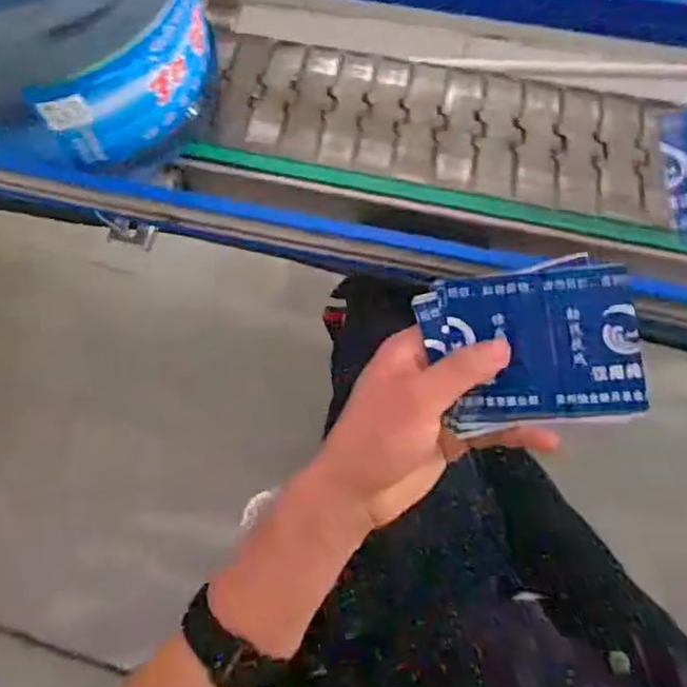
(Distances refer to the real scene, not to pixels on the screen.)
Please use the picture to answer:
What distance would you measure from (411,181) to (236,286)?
0.982m

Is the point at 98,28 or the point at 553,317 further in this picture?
the point at 98,28

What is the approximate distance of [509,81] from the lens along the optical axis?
0.664 m

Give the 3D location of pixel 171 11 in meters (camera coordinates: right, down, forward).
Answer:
(-0.140, -0.269, 0.468)

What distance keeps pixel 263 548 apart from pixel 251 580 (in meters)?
0.019

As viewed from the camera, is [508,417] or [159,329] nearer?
[508,417]

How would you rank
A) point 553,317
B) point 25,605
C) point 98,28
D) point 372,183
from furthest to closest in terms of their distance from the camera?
point 25,605, point 372,183, point 98,28, point 553,317

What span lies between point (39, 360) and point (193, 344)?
1.170 ft

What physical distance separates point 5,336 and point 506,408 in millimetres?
1354

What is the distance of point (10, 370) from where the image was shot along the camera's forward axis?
1435 mm

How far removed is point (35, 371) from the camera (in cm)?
146.5

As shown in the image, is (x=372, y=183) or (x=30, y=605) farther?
(x=30, y=605)

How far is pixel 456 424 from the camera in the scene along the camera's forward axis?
15.22 inches

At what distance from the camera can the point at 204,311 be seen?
1556 millimetres

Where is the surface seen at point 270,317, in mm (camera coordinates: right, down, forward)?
(-184, -71, 1563)

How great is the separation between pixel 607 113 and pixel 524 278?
396mm

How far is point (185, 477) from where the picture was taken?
5.151ft

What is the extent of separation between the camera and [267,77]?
2.162 ft

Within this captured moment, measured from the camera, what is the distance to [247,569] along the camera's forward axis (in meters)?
0.392

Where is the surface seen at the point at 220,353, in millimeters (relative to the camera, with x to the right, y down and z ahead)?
(-304, 15, 1572)

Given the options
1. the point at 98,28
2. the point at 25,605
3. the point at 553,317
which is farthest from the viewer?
the point at 25,605

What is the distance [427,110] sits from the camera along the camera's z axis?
651 millimetres

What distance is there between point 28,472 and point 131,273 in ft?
1.616
